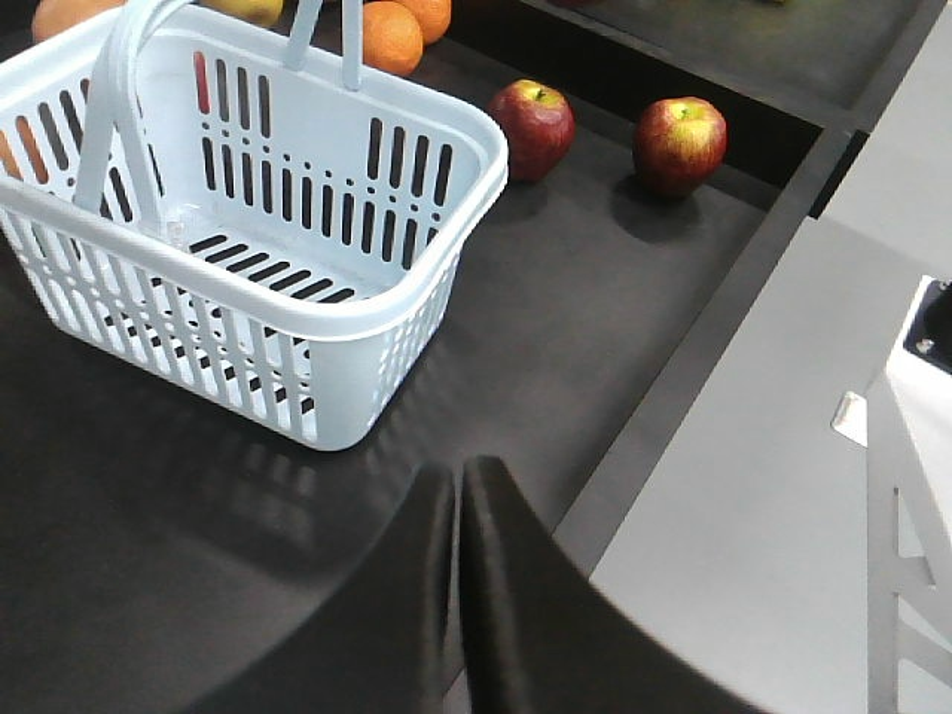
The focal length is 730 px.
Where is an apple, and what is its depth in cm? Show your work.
Position in the image: (533, 115)
Opposite edges: (519, 79), (549, 169)
Size in pixels = √((549 − 519)² + (169 − 79)²) = 95 px
Actual size ≈ 7.8 cm
Distance = focal length × actual size / size in pixels = 730 × 7.8 / 95 = 59.9 cm
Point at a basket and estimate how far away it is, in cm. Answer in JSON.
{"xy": [243, 208], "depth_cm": 55.5}
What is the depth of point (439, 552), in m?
0.086
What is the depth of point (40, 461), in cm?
41.8
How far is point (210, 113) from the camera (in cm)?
50.8
